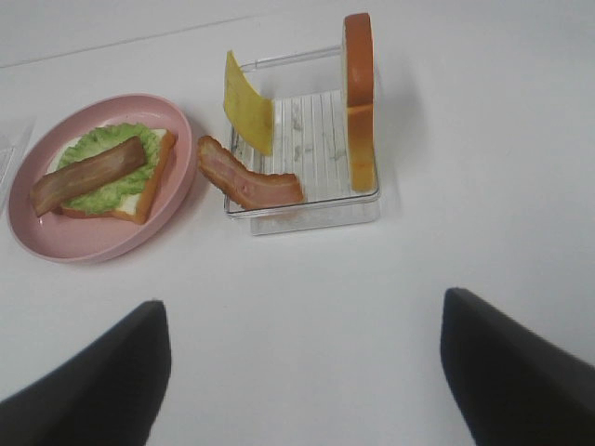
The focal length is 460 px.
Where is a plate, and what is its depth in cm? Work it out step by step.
Location: (60, 239)
Edge pixels: (10, 227), (191, 136)
Span in the image = sqrt((191 - 10)**2 + (227 - 136)**2) = 203 px
True span ~ 19.8 cm
Depth = focal length * true span / span in the image = 460 * 19.8 / 203 = 44.9 cm
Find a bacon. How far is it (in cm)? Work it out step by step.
Location: (81, 177)
Edge pixels: (31, 201), (142, 148)
Span in the image = sqrt((142 - 31)**2 + (201 - 148)**2) = 123 px
True span ~ 12.6 cm
Depth = focal length * true span / span in the image = 460 * 12.6 / 123 = 47.1 cm
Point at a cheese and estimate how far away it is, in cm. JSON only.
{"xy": [248, 111], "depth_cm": 47.0}
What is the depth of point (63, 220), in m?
0.485
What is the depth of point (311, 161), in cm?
46.2
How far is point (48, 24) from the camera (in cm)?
70.8
